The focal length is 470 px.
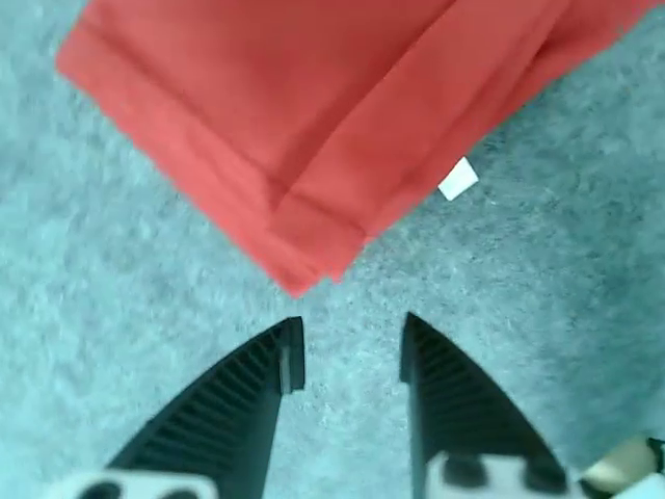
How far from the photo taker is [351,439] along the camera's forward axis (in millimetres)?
233

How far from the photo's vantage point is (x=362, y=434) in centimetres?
23.2

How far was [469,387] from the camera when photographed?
102 millimetres

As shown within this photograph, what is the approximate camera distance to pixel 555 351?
0.697ft

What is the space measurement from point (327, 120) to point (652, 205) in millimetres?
135

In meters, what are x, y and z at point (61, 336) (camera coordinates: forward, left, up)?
(0.222, 0.127, -0.040)

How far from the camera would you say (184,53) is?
0.563ft

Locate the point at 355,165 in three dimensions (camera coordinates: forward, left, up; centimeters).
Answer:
(16.8, -0.9, 3.0)

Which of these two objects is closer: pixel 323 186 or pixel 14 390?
pixel 323 186

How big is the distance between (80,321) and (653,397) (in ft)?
0.88

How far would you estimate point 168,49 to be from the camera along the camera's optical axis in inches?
6.74

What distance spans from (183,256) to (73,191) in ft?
0.17

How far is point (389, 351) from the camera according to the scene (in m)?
0.22

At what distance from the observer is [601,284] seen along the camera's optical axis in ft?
0.66

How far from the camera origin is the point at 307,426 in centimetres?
23.3

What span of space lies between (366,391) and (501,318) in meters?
0.07

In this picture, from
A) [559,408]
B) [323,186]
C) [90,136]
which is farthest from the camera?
[559,408]

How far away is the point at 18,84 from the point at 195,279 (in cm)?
10.4

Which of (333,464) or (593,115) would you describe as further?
(333,464)

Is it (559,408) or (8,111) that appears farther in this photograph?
(559,408)

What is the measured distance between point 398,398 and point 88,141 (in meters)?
0.18

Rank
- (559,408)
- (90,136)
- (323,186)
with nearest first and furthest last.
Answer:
(323,186) → (90,136) → (559,408)

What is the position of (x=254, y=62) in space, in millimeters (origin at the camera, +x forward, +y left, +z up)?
(172, 28, 69)
